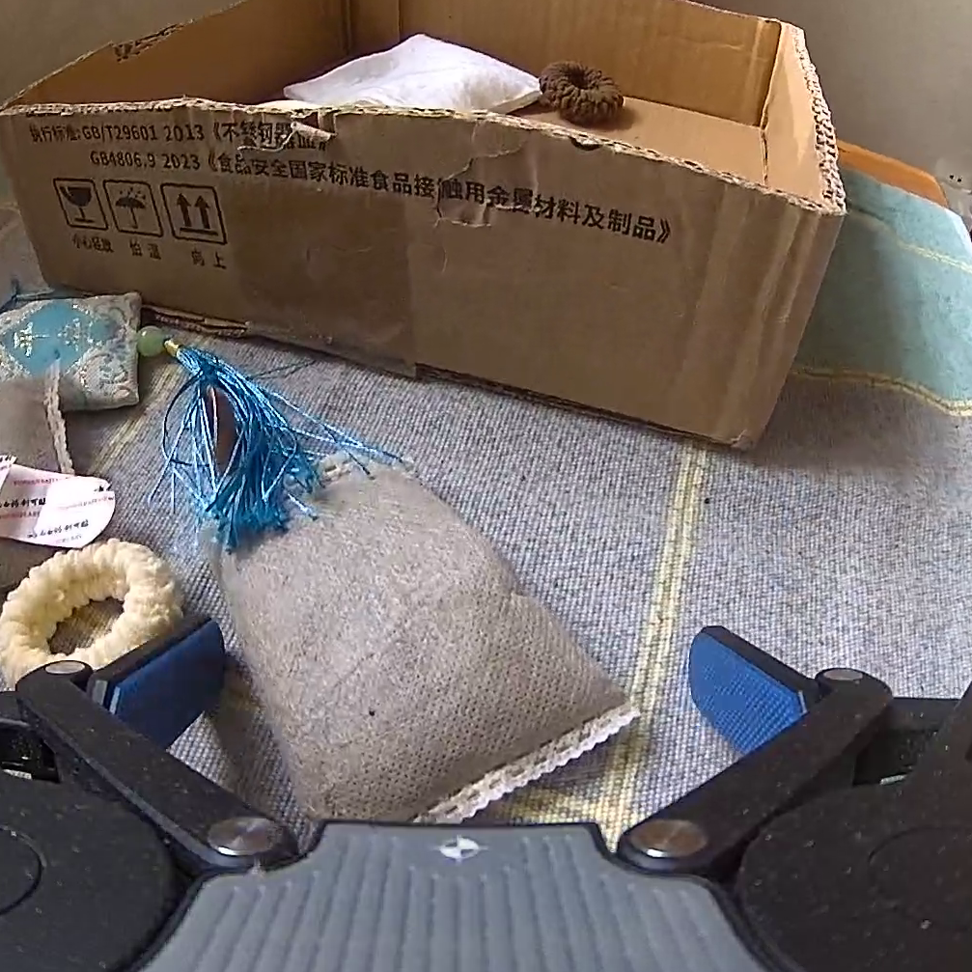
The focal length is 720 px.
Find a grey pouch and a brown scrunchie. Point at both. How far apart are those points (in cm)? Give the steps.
Grey pouch: at (415, 685), depth: about 12.9 cm
Brown scrunchie: at (581, 93), depth: about 29.0 cm
Gap across the image: about 21.6 cm
Depth gap = 29.0 - 12.9 = 16.1 cm
Distance = sqrt(gap across the image^2 + depth gap^2) = sqrt(21.6^2 + 16.1^2) = 26.9 cm
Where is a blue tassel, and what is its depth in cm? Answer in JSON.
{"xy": [270, 472], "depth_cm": 16.7}
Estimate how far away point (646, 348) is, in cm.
16.8
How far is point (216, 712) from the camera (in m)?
0.138
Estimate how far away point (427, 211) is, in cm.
16.1
